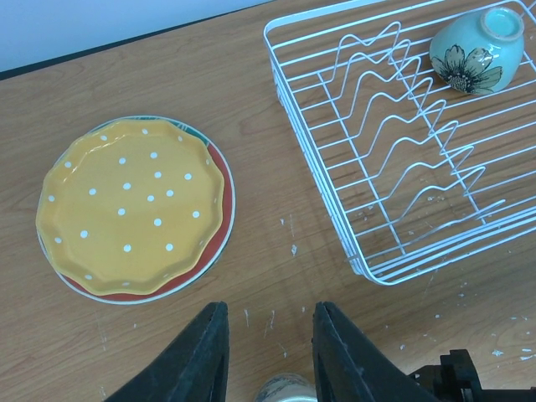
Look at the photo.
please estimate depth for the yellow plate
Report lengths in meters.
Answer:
0.355
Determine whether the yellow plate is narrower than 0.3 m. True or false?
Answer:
true
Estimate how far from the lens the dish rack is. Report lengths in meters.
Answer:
0.439
